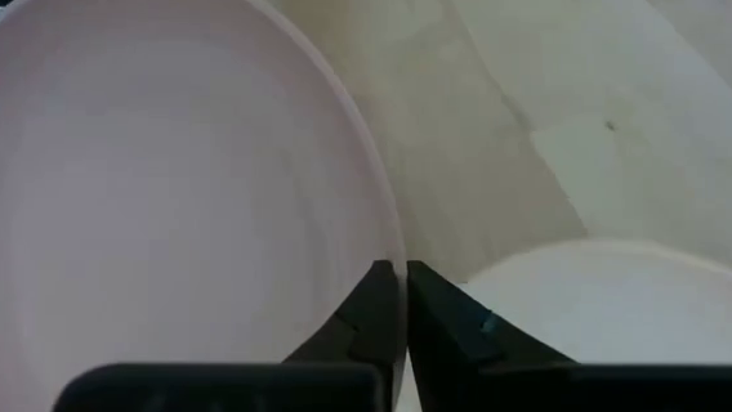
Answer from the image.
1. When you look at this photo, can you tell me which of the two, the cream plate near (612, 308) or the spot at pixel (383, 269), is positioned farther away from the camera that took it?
The cream plate near (612, 308)
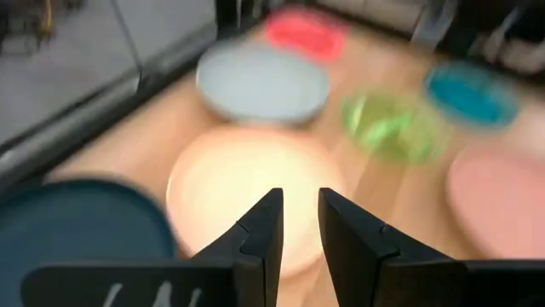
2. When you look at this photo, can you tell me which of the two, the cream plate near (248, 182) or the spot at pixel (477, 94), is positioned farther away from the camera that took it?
The spot at pixel (477, 94)
